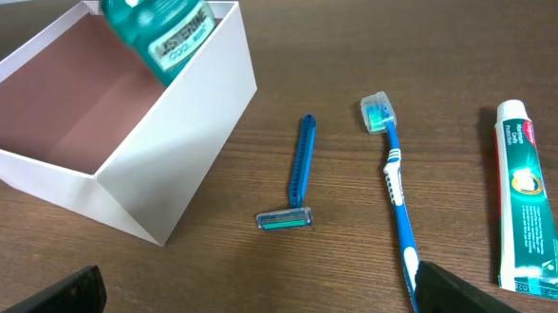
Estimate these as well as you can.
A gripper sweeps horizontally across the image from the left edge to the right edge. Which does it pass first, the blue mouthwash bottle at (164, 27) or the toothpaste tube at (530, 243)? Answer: the blue mouthwash bottle
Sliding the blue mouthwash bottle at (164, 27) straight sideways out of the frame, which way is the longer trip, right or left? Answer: right
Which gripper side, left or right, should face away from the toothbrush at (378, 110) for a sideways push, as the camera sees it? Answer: left
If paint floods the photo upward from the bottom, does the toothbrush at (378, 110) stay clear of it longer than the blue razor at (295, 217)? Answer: yes
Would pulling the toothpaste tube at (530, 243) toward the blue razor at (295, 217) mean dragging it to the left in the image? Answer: yes
